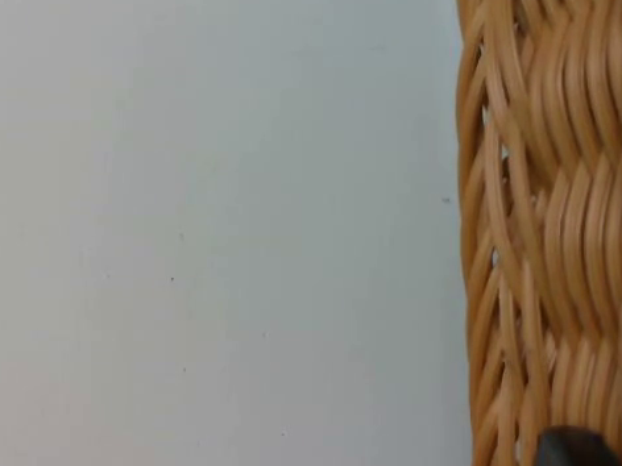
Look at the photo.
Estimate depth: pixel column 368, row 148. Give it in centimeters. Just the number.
32.2
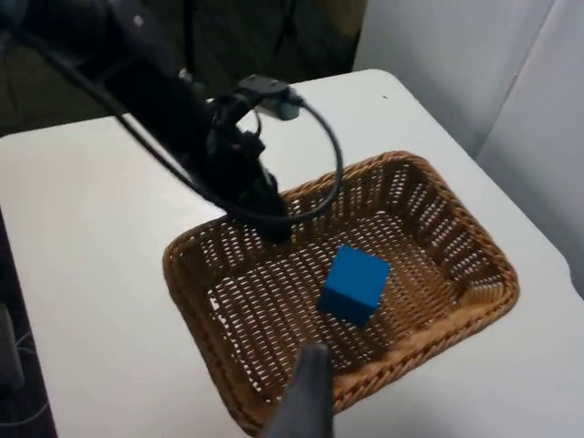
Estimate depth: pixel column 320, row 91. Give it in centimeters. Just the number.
99.0
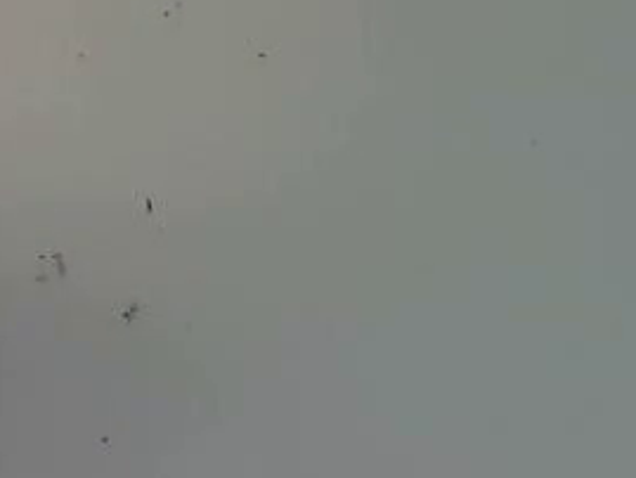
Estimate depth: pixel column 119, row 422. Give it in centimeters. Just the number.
47.6
